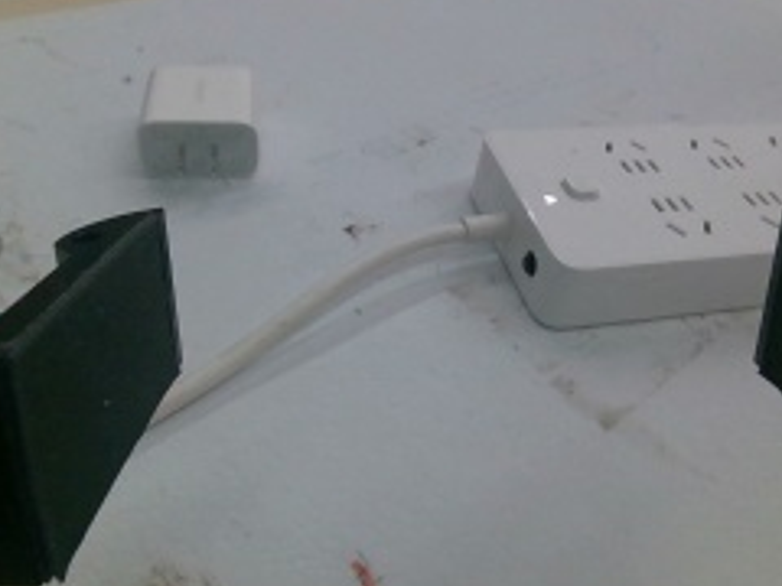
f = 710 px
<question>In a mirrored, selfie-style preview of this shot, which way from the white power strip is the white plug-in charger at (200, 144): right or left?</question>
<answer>right</answer>
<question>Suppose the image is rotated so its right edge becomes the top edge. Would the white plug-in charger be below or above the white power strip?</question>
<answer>below</answer>
